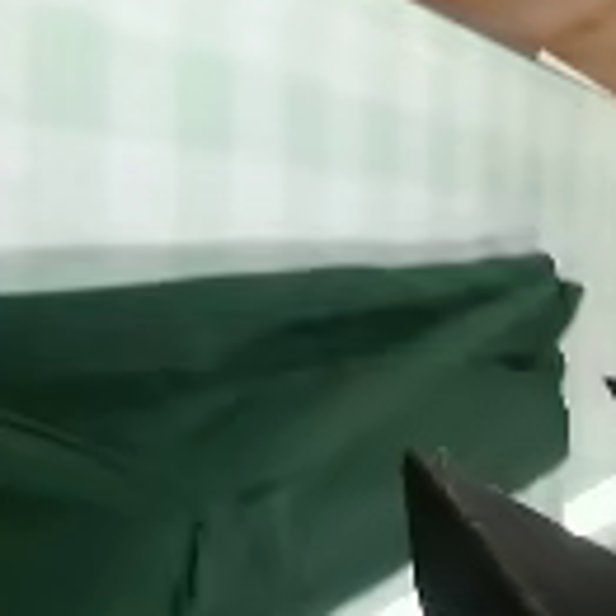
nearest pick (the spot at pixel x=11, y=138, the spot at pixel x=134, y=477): spot at pixel x=11, y=138
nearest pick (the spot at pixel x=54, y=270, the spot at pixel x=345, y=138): spot at pixel x=54, y=270
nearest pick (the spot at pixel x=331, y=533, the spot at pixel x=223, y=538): spot at pixel x=223, y=538
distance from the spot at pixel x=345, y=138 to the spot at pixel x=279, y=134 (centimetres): 5.8
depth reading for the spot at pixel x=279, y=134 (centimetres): 47.5
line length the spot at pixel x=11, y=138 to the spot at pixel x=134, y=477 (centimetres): 12.6
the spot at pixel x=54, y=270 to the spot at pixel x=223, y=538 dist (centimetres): 14.2
